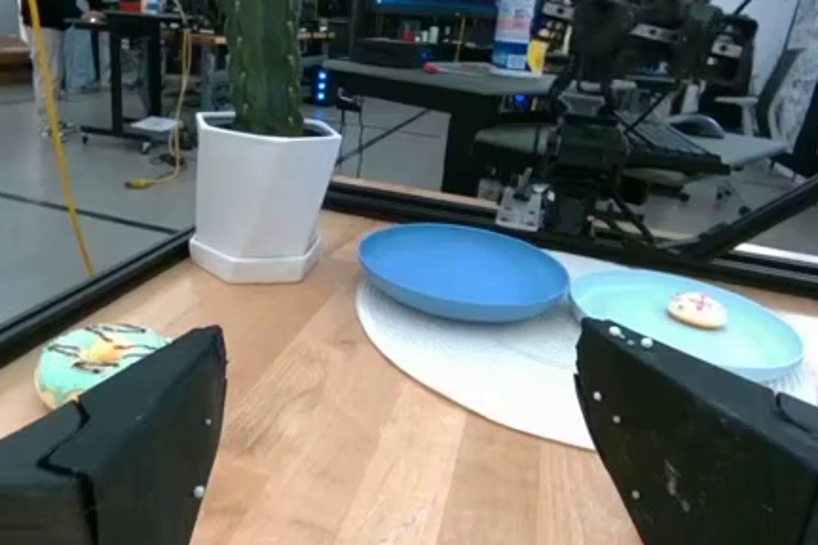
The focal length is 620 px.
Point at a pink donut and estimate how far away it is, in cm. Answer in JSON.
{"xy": [699, 310], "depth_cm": 55.1}
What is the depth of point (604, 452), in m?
0.10
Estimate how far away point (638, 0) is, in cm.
54.7
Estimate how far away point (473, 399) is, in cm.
42.6
